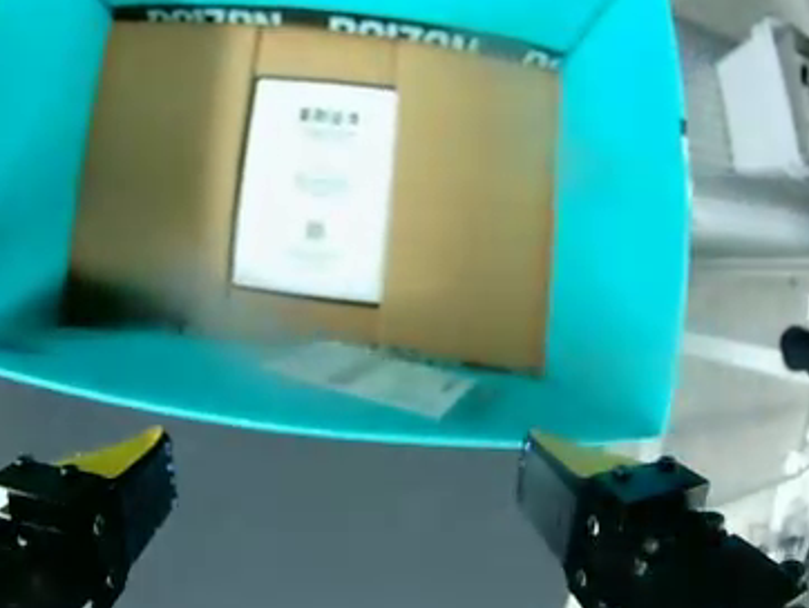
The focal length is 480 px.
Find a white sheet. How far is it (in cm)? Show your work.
Position in the image: (320, 186)
Endpoints: (305, 295), (324, 81)
Apparent span = sqrt((324 - 305)**2 + (295 - 81)**2) = 215 px
Real span ~ 16.3 cm
Depth = focal length * real span / apparent span = 480 * 16.3 / 215 = 36.4 cm
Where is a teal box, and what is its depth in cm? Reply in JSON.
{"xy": [640, 235], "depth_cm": 23.5}
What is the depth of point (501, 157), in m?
0.342
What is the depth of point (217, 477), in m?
0.349
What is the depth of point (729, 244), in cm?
38.4
